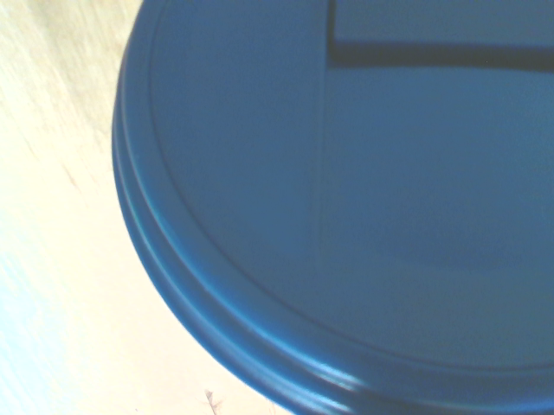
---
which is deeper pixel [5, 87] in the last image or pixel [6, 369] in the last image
Pixel [6, 369] in the last image.
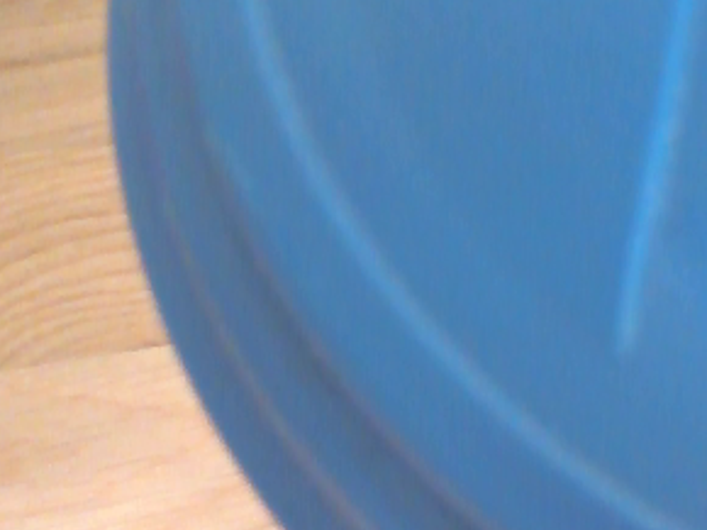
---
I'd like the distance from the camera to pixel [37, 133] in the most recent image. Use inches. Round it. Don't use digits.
Thirteen inches.
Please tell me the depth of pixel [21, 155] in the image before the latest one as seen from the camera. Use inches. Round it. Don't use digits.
Twelve inches.
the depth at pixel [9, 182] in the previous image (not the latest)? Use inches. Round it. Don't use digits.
Thirteen inches.
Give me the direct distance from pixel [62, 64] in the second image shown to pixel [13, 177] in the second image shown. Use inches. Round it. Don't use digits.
One inch.
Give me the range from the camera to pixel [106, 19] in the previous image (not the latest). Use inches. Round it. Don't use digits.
Eleven inches.
